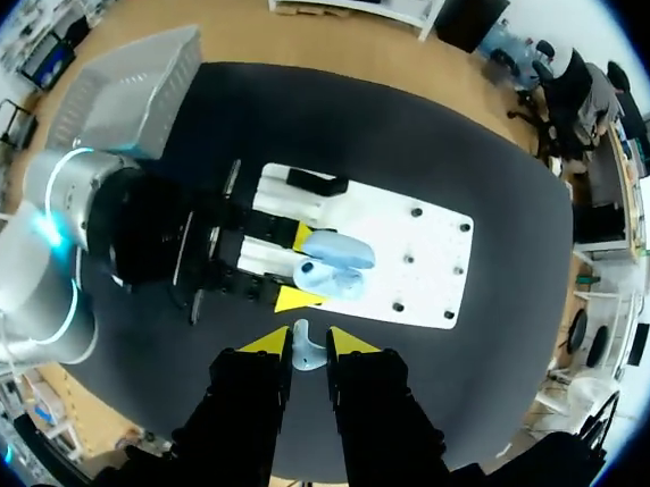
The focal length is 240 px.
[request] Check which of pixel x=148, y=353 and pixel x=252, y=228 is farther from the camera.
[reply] pixel x=148, y=353
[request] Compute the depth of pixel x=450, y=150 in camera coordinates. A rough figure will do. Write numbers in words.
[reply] thirty-one centimetres
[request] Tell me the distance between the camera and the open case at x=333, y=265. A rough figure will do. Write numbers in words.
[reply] fifteen centimetres
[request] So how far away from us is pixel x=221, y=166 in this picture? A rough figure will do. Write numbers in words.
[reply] twenty-eight centimetres
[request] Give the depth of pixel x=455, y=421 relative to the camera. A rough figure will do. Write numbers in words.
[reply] twenty-nine centimetres
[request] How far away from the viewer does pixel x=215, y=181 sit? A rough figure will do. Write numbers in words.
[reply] twenty-eight centimetres
